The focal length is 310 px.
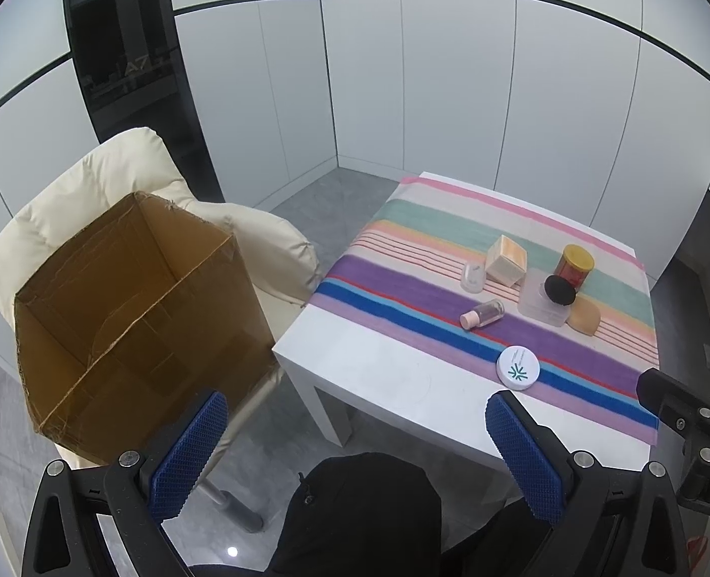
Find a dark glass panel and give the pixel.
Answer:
[121,50]

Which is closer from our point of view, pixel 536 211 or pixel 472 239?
pixel 472 239

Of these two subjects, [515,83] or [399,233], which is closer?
[399,233]

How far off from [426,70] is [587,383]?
1260 millimetres

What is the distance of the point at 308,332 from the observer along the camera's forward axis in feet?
1.31

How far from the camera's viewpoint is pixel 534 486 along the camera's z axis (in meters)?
0.06

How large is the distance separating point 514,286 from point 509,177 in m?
0.96

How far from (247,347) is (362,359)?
5.46 inches

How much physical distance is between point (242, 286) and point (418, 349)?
8.64 inches

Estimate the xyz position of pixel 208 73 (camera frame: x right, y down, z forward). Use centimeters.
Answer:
(-53.1, -79.6, 83.4)

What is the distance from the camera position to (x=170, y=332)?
0.779ft

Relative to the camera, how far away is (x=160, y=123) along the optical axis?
0.79m

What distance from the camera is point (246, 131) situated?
1.11 metres

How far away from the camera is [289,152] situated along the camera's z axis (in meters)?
1.36

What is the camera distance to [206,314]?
0.27 metres

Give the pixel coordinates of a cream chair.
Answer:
(71, 211)

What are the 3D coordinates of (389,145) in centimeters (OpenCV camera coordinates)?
(17.2, -71.1, 141.7)

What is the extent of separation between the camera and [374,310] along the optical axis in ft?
1.37

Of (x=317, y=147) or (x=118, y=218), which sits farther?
(x=317, y=147)
